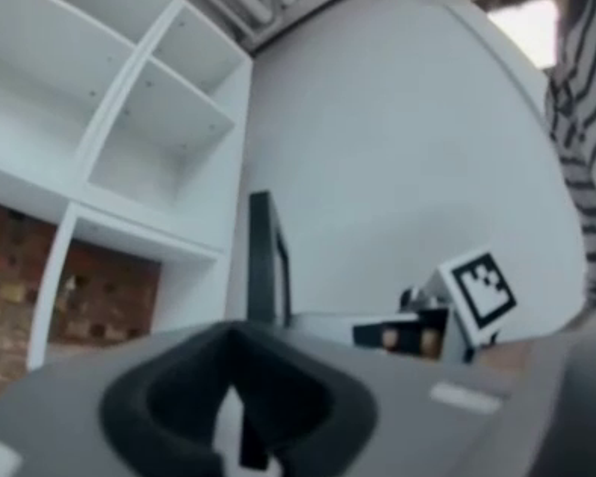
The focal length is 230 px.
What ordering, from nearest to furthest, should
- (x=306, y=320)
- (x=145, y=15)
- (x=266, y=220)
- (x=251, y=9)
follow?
(x=266, y=220) < (x=306, y=320) < (x=145, y=15) < (x=251, y=9)

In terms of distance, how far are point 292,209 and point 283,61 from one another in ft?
3.065

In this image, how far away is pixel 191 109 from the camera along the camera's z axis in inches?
17.23

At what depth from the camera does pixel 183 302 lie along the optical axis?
1.413 ft

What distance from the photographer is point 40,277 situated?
0.301 m

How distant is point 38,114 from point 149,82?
287 millimetres

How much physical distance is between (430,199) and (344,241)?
0.260 meters

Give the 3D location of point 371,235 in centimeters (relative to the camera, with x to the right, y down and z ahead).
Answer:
(20.4, -0.6, 65.6)

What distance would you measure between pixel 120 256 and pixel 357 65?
43.96 inches

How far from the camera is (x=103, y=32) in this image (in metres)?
0.208

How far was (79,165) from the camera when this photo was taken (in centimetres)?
19.9

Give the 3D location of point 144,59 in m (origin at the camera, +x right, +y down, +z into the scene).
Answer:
(-0.268, -0.339, 0.282)

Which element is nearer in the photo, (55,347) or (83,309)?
(55,347)

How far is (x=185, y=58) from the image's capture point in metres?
0.537

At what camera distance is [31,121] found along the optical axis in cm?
23.3

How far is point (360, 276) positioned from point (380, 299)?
7.8 centimetres

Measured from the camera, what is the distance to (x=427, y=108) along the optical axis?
648mm

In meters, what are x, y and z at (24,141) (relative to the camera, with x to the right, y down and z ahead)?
(-0.560, -0.195, 0.229)

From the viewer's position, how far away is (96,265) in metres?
0.422

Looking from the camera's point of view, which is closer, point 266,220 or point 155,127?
point 266,220

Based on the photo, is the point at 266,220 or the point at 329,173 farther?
the point at 329,173

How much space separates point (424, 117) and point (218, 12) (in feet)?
4.118

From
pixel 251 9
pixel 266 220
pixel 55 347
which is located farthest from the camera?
pixel 251 9
